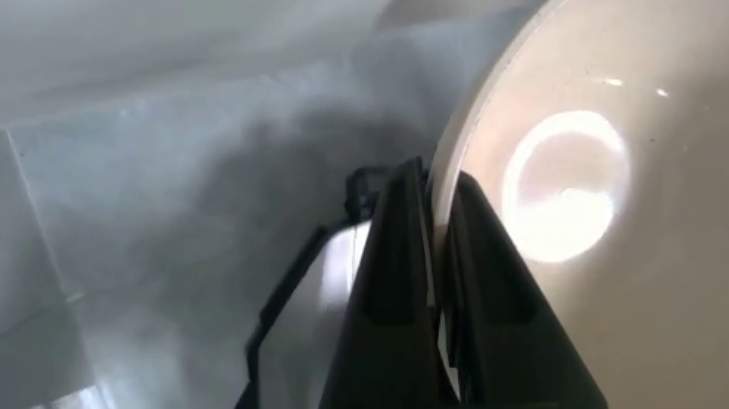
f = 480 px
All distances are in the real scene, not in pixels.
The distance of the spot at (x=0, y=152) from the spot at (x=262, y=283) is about 13.9 in.
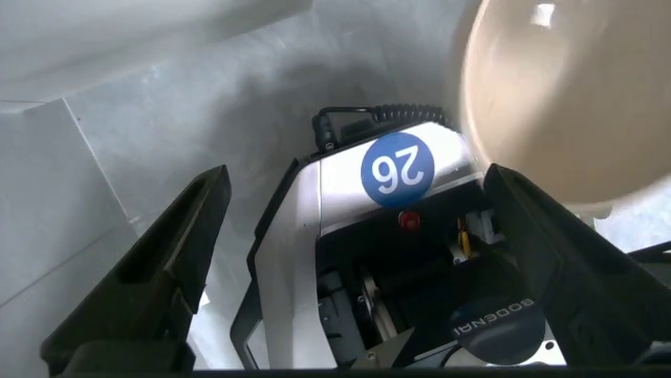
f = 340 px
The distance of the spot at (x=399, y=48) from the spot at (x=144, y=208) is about 21.7 in.
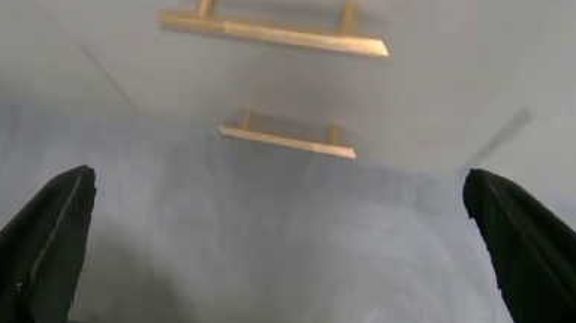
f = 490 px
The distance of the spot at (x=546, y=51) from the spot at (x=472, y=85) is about 2.5 in.
